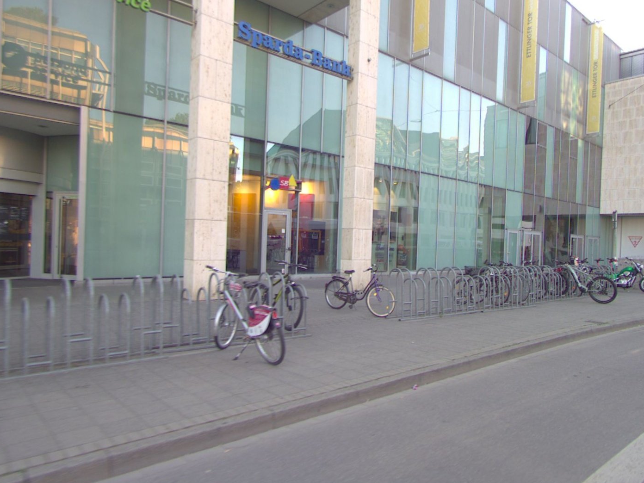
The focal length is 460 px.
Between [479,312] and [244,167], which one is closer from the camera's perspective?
[479,312]

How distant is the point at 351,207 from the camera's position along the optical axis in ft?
45.6

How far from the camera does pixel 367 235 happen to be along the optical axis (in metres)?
14.2

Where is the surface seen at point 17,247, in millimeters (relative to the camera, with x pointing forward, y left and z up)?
(16453, 11030, -225)

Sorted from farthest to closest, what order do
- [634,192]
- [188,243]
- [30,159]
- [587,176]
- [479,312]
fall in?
[587,176] → [634,192] → [30,159] → [188,243] → [479,312]

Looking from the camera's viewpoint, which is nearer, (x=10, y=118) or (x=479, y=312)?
(x=479, y=312)

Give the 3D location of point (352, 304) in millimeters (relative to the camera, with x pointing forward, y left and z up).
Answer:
(9924, -662, -1316)

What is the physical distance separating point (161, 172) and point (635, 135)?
35.4m

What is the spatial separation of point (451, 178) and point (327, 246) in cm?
763

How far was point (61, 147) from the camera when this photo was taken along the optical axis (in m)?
13.5

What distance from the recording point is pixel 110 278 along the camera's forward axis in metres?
12.4

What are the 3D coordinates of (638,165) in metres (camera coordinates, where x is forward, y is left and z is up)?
(34.18, -23.27, 5.35)

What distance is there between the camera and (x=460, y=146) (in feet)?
75.8

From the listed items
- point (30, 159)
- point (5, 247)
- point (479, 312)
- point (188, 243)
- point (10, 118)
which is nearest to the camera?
point (479, 312)

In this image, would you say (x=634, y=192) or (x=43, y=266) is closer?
(x=43, y=266)

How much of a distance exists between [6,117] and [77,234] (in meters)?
3.47

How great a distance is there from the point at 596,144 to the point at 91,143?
3702cm

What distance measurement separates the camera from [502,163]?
25805 millimetres

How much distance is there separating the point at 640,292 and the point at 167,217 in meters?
16.2

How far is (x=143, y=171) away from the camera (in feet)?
42.4

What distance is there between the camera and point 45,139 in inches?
535

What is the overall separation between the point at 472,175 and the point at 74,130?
18429 mm

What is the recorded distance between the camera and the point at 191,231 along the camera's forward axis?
1064cm
